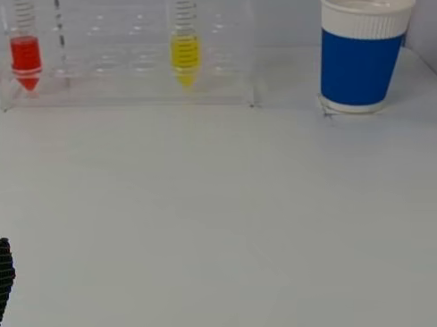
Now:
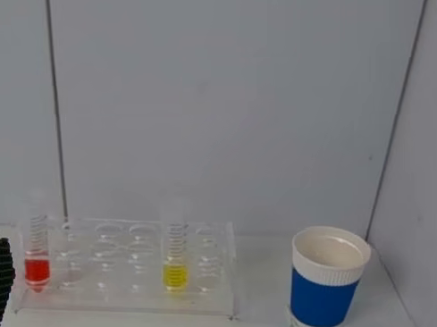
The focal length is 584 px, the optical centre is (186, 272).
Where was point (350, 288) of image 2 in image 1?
[394, 43]
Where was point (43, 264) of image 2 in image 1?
[32, 49]
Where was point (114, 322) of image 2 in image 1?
[117, 113]
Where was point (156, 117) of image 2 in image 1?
out of view
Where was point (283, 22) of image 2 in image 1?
out of view
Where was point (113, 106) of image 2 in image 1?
out of view
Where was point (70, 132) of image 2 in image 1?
out of view
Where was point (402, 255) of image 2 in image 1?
out of view
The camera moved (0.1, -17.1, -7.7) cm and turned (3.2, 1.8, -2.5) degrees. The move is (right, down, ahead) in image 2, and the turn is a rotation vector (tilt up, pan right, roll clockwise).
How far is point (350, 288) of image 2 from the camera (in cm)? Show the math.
Match in image 1: (394, 43)
Lens distortion: small
Corrected for the turn = (394, 43) rotated by (-3.2, -1.8, 2.5) degrees = (379, 91)
Shift in y = 91 - 288 = -197 px
Pixels from centre = 91 - 272 = -181 px
Depth = (focal length * move down - pixels from centre * move ahead) / shift = (584 * (-17.1) - (-181) * (-7.7)) / (-197) = (-9986.4 - 1393.7) / (-197) = -11380.1 / (-197) = 57.8 cm
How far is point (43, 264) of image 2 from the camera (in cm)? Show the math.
Match in image 1: (32, 49)
Lens distortion: small
Corrected for the turn = (32, 49) rotated by (-3.2, -1.8, 2.5) degrees = (25, 77)
Shift in y = 77 - 264 = -187 px
Pixels from centre = 77 - 272 = -195 px
Depth = (focal length * move down - pixels from centre * move ahead) / shift = (584 * (-17.1) - (-195) * (-7.7)) / (-187) = (-9986.4 - 1501.5) / (-187) = -11487.9 / (-187) = 61.4 cm
